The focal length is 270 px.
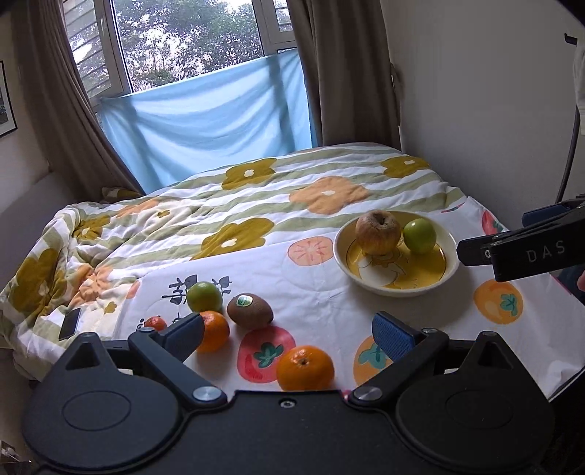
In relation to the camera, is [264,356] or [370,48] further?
[370,48]

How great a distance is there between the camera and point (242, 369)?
312 millimetres

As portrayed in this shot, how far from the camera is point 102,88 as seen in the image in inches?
47.06

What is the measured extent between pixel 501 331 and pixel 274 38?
171.1 centimetres

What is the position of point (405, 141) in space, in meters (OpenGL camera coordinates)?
(0.689, 0.654, -1.402)

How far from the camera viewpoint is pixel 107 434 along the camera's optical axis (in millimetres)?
39

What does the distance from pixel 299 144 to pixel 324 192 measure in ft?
2.632

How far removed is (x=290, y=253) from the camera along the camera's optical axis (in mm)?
473

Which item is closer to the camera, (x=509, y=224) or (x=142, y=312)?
(x=142, y=312)

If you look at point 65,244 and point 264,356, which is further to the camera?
point 65,244

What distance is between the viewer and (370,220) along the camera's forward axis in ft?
1.279

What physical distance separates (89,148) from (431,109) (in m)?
1.964

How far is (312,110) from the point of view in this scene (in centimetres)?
144.6

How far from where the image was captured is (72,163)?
1.282m

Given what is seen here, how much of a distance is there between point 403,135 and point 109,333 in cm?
167.9

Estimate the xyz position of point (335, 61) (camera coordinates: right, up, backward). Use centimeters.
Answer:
(25.7, 103.6, -119.3)

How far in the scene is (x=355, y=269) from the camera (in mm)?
403
